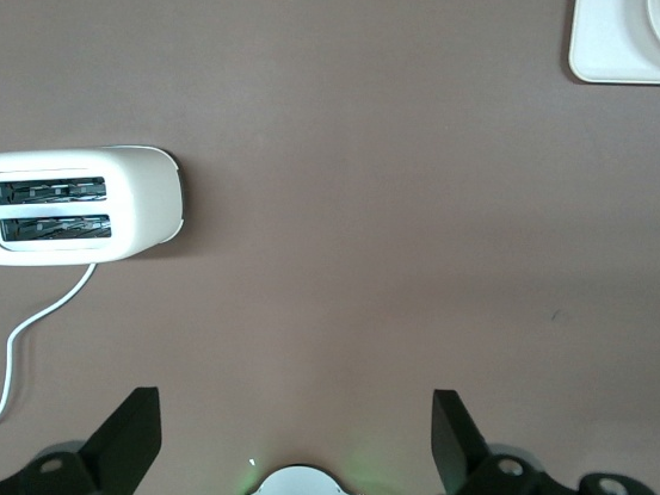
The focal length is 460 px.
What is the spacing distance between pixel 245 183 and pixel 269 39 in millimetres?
195

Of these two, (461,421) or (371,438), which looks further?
(371,438)

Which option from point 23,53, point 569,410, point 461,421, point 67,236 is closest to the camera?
point 461,421

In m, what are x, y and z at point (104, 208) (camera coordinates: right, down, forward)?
(-0.252, -0.044, 0.511)

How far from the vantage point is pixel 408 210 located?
654 mm

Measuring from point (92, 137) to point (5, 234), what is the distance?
0.188m

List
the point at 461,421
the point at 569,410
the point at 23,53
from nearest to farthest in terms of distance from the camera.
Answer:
the point at 461,421, the point at 23,53, the point at 569,410

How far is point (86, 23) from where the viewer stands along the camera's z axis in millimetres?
614

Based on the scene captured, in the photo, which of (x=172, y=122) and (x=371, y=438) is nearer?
(x=172, y=122)

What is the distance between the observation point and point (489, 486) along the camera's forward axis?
0.100 m

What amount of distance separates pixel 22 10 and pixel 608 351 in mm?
960

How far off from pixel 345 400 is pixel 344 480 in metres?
0.141

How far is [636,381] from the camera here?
69.7cm

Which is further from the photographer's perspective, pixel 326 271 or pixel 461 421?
pixel 326 271

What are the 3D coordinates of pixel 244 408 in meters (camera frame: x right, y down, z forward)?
(-0.135, 0.252, 0.723)

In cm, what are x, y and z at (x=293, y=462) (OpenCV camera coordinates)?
(-5.9, 34.4, 74.0)

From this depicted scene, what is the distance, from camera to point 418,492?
745 millimetres

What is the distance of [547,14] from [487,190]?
0.237 metres

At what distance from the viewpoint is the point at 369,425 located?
2.372 feet

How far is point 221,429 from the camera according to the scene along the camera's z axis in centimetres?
73.1

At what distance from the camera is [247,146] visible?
642 millimetres

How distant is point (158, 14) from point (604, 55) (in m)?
0.592

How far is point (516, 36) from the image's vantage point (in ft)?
1.982
